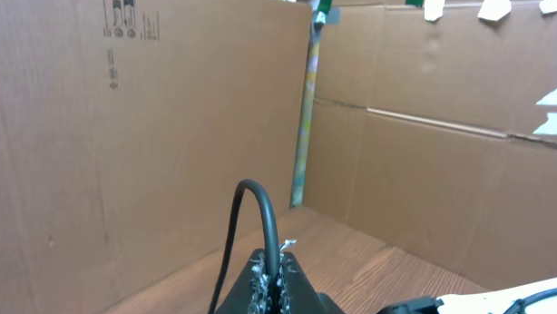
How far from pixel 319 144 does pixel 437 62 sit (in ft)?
1.558

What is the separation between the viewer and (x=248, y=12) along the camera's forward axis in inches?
30.94

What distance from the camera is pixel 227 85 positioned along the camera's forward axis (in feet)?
2.623

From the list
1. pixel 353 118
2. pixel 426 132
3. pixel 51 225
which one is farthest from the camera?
pixel 353 118

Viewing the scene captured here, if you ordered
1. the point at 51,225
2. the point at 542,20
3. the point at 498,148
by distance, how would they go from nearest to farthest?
1. the point at 51,225
2. the point at 542,20
3. the point at 498,148

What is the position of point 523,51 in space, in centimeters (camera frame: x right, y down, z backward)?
(57.7, -24.9, -69.2)

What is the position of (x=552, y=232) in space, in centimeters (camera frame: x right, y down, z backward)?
(67.9, 18.8, -72.6)

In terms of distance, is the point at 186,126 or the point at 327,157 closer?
the point at 186,126

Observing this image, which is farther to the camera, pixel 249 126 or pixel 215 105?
pixel 249 126

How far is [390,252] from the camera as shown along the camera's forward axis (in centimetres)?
97.2

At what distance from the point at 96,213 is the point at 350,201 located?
0.803 meters

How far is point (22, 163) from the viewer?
505 millimetres

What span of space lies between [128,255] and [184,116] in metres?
0.362

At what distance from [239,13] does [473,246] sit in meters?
0.923

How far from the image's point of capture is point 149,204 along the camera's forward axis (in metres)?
0.712

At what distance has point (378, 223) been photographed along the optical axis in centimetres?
103.0

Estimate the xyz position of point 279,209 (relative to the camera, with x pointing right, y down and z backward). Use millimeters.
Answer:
(5, 202, -1142)

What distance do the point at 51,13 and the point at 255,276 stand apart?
2.003ft

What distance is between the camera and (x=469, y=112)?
788mm

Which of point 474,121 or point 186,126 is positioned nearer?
point 186,126

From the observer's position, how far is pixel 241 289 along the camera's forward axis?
6.6 centimetres

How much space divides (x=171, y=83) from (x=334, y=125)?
59.6cm

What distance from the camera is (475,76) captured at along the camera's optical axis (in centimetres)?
76.1
